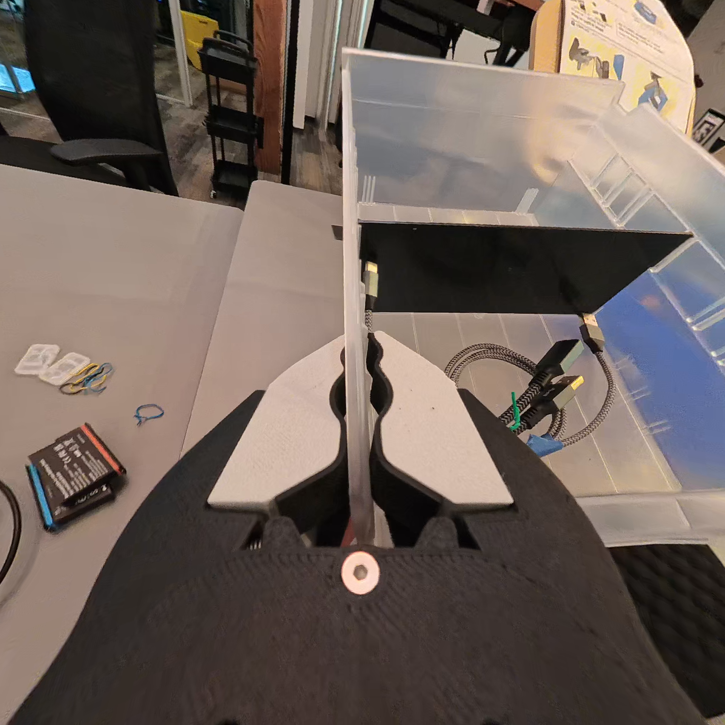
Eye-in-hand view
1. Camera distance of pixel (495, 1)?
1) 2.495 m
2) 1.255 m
2
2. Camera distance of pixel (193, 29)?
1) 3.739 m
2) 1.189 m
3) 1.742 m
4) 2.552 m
1
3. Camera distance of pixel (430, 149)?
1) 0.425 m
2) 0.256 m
2
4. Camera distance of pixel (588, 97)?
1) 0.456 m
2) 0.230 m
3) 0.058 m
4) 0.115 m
2
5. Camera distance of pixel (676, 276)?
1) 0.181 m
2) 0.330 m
1
